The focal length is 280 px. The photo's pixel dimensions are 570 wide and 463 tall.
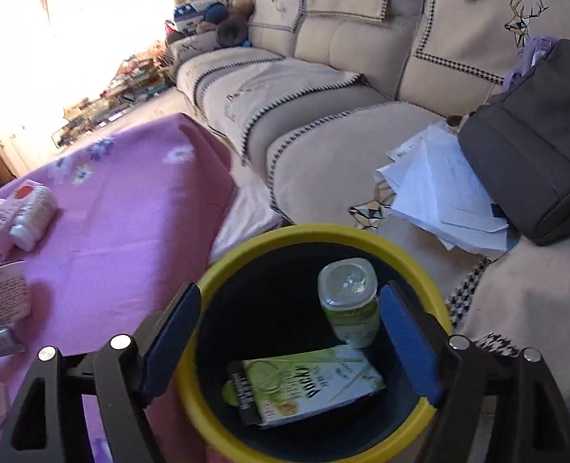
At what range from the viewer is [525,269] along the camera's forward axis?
281 millimetres

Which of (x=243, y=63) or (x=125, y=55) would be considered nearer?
(x=243, y=63)

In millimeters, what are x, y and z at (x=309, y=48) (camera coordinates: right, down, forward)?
(122, -935, 1207)

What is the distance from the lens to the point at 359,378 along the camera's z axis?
28.2 cm

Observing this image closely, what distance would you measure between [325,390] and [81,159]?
471 mm

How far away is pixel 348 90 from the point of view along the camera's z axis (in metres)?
0.921

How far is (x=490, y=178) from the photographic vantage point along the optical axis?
0.394 meters

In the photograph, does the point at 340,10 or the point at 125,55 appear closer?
the point at 340,10

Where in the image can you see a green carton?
(311, 381)

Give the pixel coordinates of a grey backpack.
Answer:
(566,153)

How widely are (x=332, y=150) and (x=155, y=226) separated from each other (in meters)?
0.523

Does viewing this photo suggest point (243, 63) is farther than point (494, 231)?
Yes

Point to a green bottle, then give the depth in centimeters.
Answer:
(349, 303), 22.3 centimeters

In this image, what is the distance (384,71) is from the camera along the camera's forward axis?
90.9cm

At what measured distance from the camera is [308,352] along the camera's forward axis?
30.5 cm

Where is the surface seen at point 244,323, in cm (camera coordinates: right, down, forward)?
(-4.6, 10.4, 30.4)

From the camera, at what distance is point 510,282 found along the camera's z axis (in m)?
0.282

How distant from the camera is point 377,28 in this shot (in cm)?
85.1

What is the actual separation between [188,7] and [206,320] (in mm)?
2322

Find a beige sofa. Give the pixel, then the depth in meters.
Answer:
(338, 53), 1.050 meters

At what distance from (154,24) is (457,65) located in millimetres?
2692
